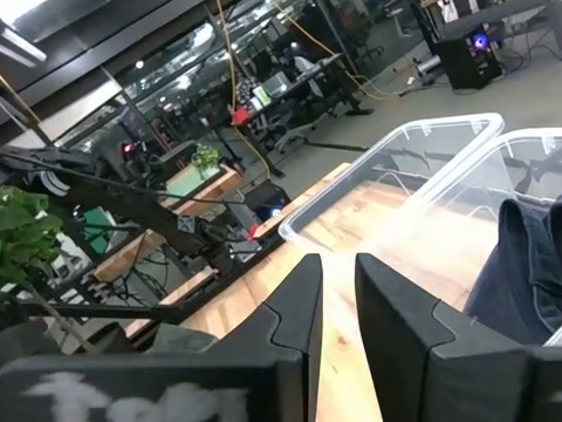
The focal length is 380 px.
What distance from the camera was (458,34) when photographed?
321.4 cm

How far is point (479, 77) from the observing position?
10.513ft

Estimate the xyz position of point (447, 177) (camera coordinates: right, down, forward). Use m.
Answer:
(0.161, -0.032, 0.355)

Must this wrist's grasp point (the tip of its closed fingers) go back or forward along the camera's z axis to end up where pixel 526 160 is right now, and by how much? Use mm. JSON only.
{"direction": "forward", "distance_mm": 229}

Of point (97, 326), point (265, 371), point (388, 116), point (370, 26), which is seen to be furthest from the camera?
point (370, 26)

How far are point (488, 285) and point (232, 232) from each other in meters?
0.680

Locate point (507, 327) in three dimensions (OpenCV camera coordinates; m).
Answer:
(0.188, 0.096, 0.301)

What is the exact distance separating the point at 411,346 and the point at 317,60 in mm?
4888

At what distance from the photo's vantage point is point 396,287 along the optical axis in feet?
0.261

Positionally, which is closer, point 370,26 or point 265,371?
point 265,371

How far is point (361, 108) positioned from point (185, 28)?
7.360 feet

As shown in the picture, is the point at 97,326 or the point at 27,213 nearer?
the point at 27,213

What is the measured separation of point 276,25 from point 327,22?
2.085 feet

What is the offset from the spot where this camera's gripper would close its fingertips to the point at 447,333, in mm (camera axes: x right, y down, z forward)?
(9, 3, -48)

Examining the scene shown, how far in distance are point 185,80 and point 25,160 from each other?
163.84 inches

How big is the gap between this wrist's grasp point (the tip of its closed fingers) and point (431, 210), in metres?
0.268

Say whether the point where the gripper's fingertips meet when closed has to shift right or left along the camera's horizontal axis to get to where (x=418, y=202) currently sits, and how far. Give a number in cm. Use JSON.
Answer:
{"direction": "right", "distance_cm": 11.2}

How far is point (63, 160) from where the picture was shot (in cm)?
57.8

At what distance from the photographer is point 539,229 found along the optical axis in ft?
1.024

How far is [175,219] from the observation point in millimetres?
737

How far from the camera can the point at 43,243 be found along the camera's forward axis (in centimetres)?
59.2

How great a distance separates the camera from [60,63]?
4.146 meters

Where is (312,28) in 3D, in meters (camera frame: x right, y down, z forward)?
(0.376, -2.172, 4.482)

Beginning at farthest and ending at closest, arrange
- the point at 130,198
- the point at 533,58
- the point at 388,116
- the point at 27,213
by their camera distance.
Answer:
the point at 388,116, the point at 533,58, the point at 130,198, the point at 27,213

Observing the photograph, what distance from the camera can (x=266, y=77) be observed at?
14.702 feet

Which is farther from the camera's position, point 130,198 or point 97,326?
point 97,326

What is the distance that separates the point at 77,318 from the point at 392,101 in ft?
14.043
